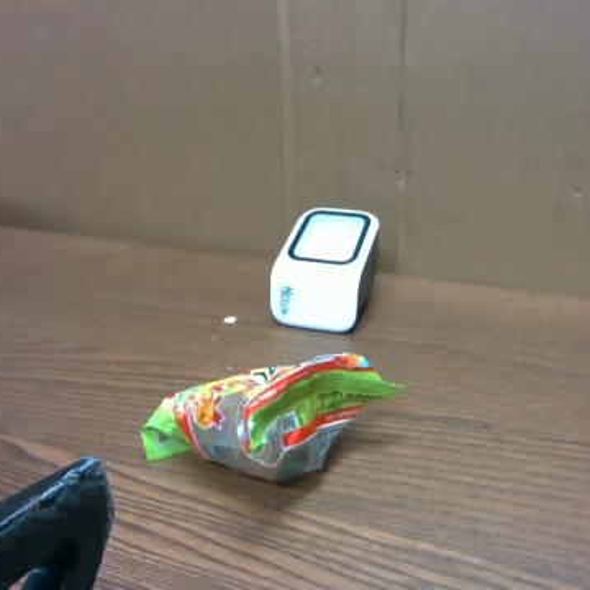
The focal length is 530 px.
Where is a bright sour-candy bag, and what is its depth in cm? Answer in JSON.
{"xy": [261, 418], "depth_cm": 30.2}
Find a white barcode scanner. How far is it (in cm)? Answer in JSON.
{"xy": [323, 272], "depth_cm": 50.6}
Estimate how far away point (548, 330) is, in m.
0.53
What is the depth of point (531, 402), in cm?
42.1
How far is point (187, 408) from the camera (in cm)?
34.5
